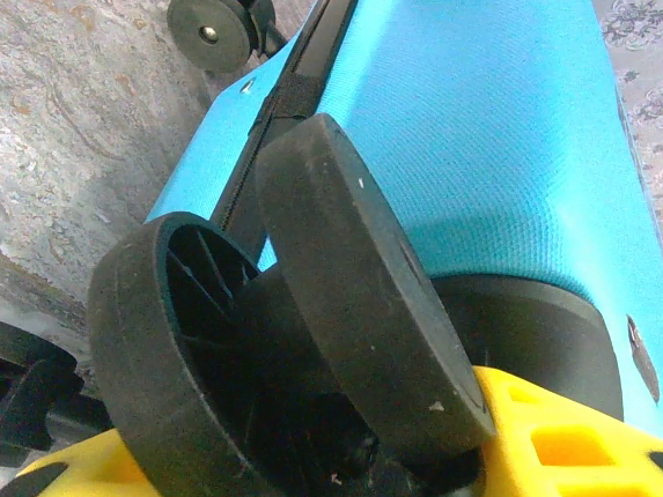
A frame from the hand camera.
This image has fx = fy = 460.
* **viewer distance to the black double wheel near (312,309) (cm):** 5.6
* **the black double wheel near (312,309) → point (58,12) length (cm):** 29.0
* **the shell near (486,135) distance from lens (cm):** 12.8
* **range to point (119,298) (cm):** 6.2
